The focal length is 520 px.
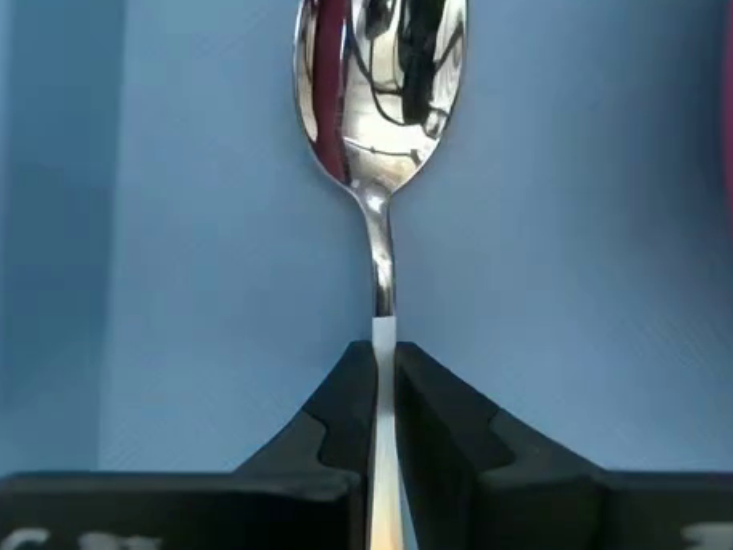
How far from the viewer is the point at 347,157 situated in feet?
0.35

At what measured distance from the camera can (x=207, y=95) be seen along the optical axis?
0.11 metres

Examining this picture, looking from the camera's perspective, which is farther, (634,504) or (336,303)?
(336,303)

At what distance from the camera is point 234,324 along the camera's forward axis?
0.383 ft

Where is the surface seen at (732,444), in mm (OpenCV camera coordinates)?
(79, 37, 118)

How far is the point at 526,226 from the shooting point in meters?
0.12

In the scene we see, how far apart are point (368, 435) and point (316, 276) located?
0.05m

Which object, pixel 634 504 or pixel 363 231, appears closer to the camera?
pixel 634 504

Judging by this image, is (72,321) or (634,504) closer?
(634,504)

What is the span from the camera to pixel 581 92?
0.379ft

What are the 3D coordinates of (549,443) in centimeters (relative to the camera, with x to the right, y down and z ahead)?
(2.2, 2.1, 6.6)

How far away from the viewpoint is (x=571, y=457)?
6.3 centimetres

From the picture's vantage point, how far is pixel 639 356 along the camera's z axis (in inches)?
4.64

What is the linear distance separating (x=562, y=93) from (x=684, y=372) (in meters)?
0.07

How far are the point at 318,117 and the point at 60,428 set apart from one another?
3.32 inches

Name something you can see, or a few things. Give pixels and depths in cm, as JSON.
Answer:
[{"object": "spoon", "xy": [382, 79], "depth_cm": 10.5}]

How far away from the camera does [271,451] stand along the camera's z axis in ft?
0.20

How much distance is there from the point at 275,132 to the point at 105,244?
0.147ft
